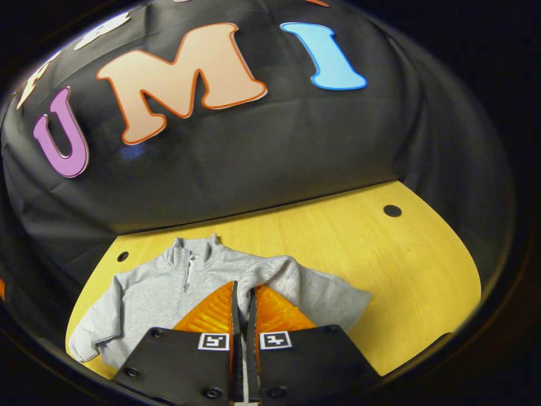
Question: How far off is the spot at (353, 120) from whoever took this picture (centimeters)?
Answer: I'd estimate 40.0 cm.

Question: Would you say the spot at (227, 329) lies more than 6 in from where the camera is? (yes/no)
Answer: no

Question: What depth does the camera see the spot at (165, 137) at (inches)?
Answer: Somewhere near 14.3 in.

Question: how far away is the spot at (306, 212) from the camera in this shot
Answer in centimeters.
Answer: 50.4 cm, roughly.

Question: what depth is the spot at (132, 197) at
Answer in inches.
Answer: Close to 17.0 in.

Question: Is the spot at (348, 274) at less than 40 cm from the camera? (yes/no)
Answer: yes

